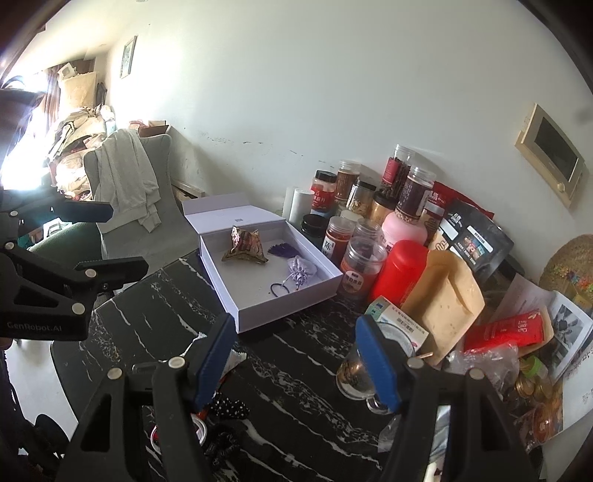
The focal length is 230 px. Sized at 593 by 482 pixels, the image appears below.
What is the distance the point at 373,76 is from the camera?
44.9 centimetres

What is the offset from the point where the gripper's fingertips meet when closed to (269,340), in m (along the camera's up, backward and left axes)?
(-0.111, -0.241, 0.044)

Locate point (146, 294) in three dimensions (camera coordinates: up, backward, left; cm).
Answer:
(-8.0, -38.5, 30.1)

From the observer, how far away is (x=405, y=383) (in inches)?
2.58

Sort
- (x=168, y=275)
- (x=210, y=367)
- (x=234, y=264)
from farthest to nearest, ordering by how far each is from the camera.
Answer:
1. (x=234, y=264)
2. (x=168, y=275)
3. (x=210, y=367)

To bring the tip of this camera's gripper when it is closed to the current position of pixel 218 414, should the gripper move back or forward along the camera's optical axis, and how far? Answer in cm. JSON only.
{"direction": "forward", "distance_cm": 10.2}

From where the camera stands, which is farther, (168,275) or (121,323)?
(168,275)

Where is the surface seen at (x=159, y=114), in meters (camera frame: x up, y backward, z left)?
(0.859, -1.008, 0.824)

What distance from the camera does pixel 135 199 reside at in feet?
2.705

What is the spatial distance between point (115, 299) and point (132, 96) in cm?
183.7

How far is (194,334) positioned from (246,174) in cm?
66.7

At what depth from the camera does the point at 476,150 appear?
0.387 m

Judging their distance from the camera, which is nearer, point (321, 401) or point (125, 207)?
point (321, 401)

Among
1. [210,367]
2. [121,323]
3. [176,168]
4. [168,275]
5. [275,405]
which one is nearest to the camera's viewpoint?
[210,367]

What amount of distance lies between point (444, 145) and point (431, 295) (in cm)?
38.1

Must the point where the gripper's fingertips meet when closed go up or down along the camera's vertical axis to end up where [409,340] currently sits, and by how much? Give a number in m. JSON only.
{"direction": "down", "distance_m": 0.084}

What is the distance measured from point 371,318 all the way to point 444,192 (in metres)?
0.520

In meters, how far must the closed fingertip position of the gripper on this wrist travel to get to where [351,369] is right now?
0.207

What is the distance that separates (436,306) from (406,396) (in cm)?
36.2

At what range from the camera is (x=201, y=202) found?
689 mm

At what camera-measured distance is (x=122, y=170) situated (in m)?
0.741

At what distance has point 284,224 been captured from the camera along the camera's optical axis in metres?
0.600

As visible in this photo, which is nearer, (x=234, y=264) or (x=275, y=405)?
(x=275, y=405)

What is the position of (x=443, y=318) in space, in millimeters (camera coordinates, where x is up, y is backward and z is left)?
(-109, -319, -254)

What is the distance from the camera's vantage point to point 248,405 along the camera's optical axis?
0.884ft

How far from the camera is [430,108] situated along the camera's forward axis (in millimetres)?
411

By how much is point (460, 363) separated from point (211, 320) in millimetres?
429
